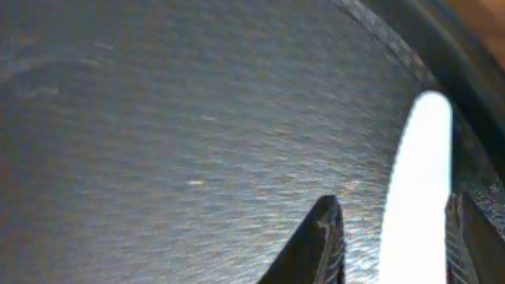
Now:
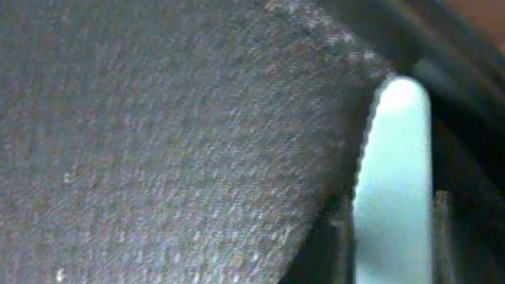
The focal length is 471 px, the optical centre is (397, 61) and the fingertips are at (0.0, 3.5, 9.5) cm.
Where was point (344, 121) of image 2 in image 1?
[402, 117]
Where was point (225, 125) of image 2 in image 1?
[325, 104]
